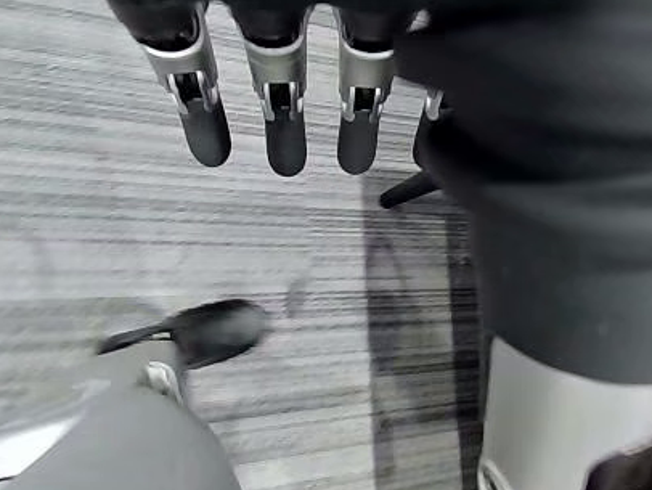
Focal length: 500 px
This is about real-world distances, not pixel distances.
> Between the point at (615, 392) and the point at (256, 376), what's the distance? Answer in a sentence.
Measured in 3D, the distance from the point at (615, 392) to the point at (256, 376) is 591 mm.
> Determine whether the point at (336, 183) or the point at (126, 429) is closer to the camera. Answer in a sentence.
Looking at the point at (336, 183) and the point at (126, 429), the camera sits closer to the point at (126, 429).
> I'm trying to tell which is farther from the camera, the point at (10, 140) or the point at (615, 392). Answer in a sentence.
Measured from the camera, the farther of the point at (10, 140) and the point at (615, 392) is the point at (10, 140).
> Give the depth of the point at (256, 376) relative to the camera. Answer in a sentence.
From where the picture was taken, the point at (256, 376) is about 631 mm away.
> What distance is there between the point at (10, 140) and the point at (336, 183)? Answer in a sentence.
The point at (10, 140) and the point at (336, 183) sit about 385 mm from each other.
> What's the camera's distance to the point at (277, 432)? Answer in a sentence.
The distance between the camera and the point at (277, 432) comes out to 632 mm.
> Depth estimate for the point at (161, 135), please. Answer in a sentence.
The distance between the lens and the point at (161, 135) is 630 mm.
